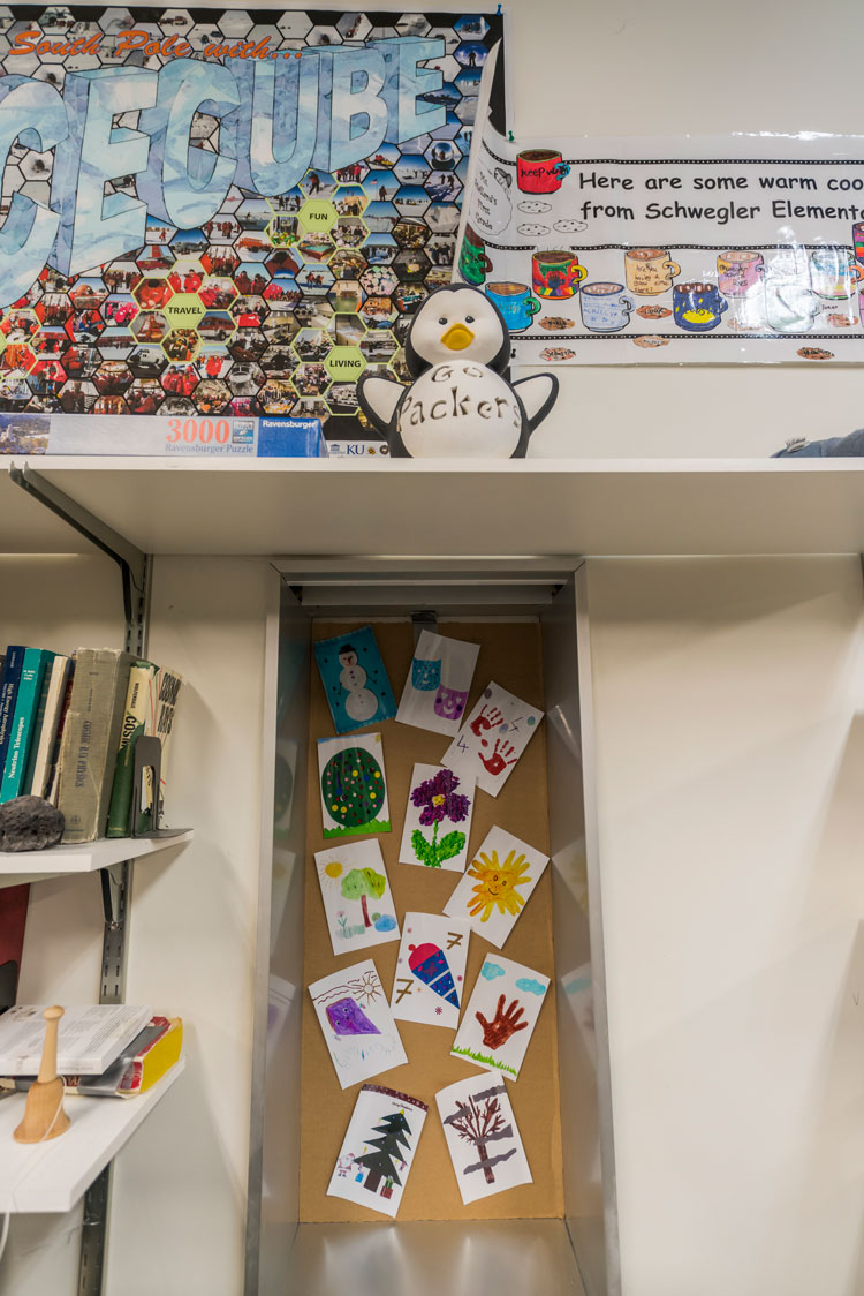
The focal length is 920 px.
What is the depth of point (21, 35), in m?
1.355
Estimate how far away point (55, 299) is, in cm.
128.7
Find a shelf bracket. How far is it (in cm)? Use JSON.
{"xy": [101, 541], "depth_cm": 111.9}
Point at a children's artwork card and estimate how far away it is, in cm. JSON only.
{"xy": [378, 1150], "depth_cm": 123.6}
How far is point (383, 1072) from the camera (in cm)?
126.5
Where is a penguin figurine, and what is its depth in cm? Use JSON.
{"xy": [456, 385], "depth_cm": 101.0}
